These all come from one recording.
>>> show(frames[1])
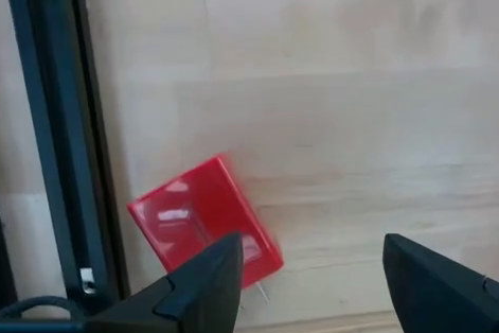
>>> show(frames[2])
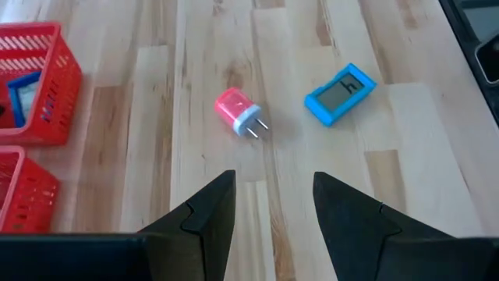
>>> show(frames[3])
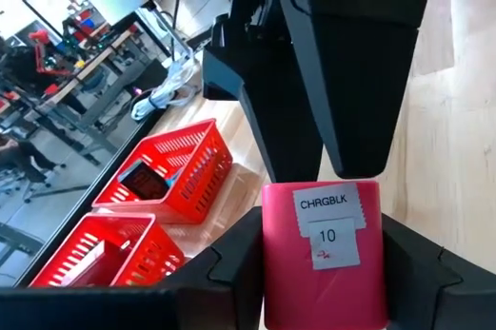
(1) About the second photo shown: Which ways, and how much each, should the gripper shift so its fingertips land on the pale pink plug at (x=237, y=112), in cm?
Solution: left 2.3 centimetres; up 0.4 centimetres; forward 12.3 centimetres
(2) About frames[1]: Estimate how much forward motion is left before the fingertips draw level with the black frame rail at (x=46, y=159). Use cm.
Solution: 5.2 centimetres
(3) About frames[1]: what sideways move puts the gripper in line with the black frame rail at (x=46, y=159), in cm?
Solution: left 11.6 centimetres
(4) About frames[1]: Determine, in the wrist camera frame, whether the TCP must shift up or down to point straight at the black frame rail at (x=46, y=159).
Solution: up
